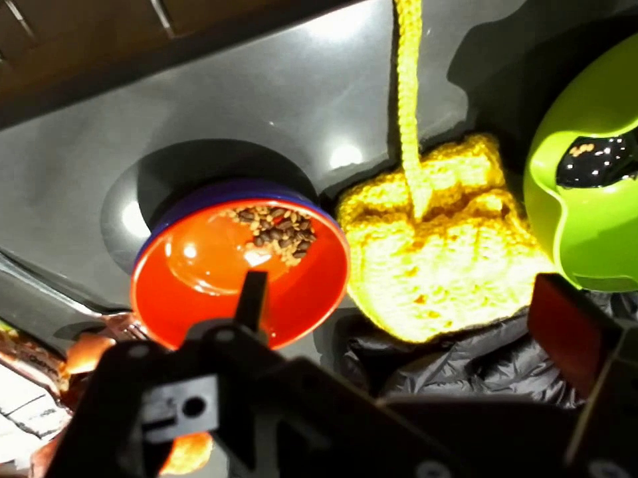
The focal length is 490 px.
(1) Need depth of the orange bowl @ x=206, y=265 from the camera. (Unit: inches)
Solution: around 13.6 inches
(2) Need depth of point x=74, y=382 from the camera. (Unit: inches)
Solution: around 15.2 inches
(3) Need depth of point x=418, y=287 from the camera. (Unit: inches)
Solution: around 14.5 inches
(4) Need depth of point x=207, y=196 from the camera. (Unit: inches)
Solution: around 11.1 inches
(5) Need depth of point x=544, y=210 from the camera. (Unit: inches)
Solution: around 11.1 inches
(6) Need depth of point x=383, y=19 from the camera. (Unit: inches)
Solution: around 10.4 inches
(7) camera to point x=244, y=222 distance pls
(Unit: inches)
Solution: around 12.5 inches
